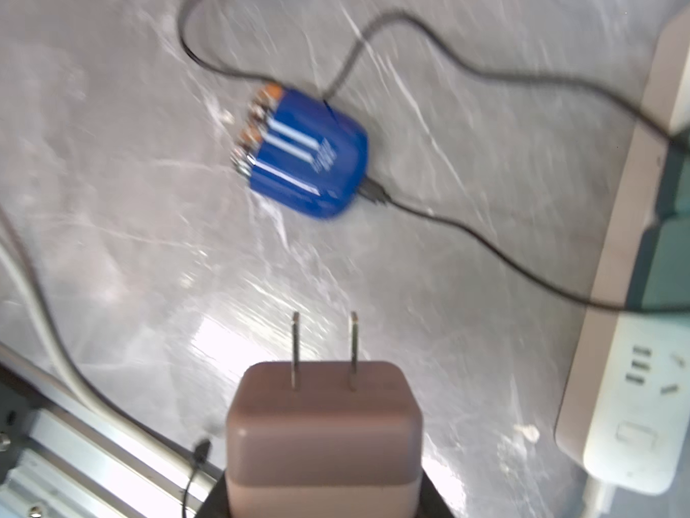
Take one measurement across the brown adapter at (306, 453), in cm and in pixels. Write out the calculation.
True span: about 4.0 cm
Edges: (227, 453), (421, 453)
Apparent span = 421 - 227 = 194 px
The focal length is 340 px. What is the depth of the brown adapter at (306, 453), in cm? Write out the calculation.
Depth = focal length * true span / apparent span = 340 * 4.0 / 194 = 7.0 cm
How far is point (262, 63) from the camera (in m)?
0.21
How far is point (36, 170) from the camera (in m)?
0.23
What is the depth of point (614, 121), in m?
0.18
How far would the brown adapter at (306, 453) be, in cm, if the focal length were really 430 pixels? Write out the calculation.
Depth = focal length * true span / apparent span = 430 * 4.0 / 194 = 8.9 cm
